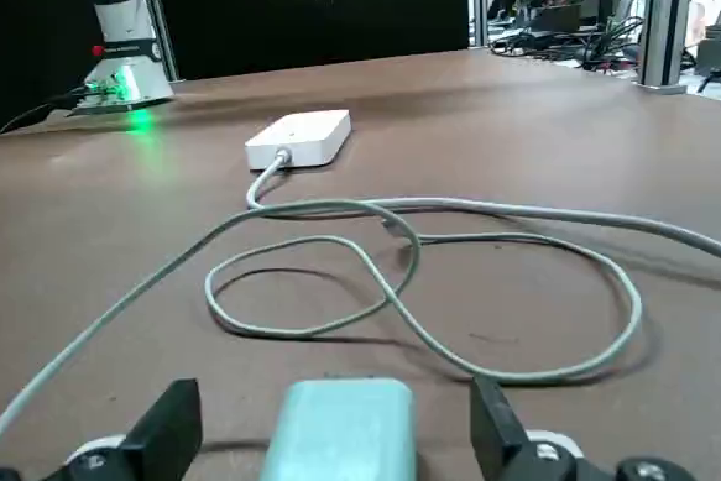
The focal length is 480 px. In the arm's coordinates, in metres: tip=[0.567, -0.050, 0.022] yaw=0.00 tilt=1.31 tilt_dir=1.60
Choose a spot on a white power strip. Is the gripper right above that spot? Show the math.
White power strip: at (312, 136)
Where the gripper would land: (339, 383)
Error right in the image ≈ -0.045 m
Error up in the image ≈ 0.354 m
Image right, in the arm's axes = (cos(yaw), sin(yaw)) = (cos(0.00), sin(0.00)) = (1.000, 0.000)
Image up, in the arm's axes = (-sin(yaw), cos(yaw)) = (0.000, 1.000)
Move = error right × image right + error up × image up = -0.045 × (1.000, 0.000) + 0.354 × (0.000, 1.000) = (-0.045, 0.354) m
Target = tip + move = (0.567, -0.050) + (-0.045, 0.354) = (0.522, 0.304) m
Distance to move = √((-0.045)² + 0.354²) = 0.357 m
Lined up (within 0.02 m)? 0.357 ≥ 0.02, so no
